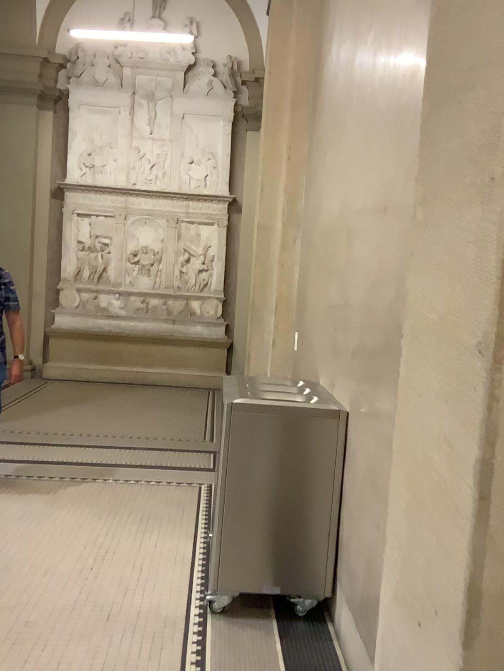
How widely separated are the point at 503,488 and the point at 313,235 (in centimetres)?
354

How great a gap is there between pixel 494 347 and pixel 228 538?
7.27 ft

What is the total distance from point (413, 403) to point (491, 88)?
2.23ft

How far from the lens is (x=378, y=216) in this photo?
8.98 ft

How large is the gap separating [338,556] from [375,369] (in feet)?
3.04

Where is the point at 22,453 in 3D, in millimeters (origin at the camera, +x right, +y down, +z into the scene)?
(-1670, 861, 4848)

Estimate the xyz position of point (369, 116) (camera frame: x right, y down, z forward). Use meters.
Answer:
(0.53, -0.99, 2.99)

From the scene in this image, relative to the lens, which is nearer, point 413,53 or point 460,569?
point 460,569

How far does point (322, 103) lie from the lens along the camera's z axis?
4.44 meters

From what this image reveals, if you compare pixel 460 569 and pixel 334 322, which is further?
pixel 334 322

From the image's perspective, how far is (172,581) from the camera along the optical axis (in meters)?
3.36

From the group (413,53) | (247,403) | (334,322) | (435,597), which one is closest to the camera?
(435,597)

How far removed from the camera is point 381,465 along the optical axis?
2391mm

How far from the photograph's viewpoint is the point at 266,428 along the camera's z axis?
3.04 m

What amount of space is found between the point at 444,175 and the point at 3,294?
3769 millimetres

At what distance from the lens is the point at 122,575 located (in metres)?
3.40

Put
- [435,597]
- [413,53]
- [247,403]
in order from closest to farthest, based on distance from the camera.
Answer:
[435,597] → [413,53] → [247,403]

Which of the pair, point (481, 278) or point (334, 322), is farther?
point (334, 322)

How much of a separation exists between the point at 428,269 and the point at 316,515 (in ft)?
6.18

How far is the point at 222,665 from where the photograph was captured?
2663 mm

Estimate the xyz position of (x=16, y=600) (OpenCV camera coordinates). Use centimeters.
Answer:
(-109, 123, 309)

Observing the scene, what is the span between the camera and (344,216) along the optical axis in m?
3.55

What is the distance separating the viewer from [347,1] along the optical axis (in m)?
3.62
